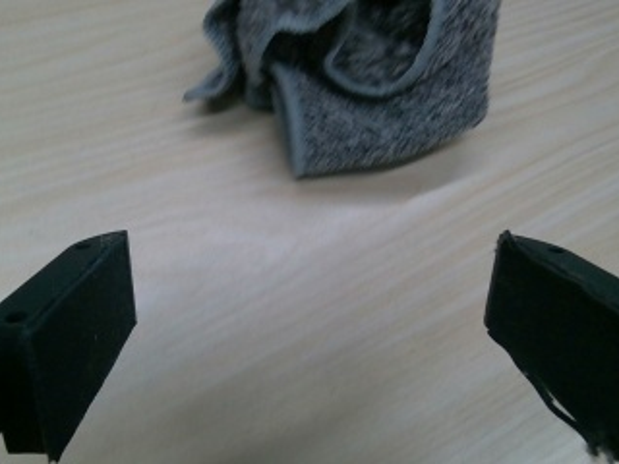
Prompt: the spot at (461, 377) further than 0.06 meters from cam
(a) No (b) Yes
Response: b

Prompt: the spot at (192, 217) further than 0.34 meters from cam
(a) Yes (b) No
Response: b

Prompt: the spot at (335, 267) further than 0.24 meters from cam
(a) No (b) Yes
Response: a

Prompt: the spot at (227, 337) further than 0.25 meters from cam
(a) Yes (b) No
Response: b

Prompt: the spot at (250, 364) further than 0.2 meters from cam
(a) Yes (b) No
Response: b

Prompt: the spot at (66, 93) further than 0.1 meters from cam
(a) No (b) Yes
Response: b

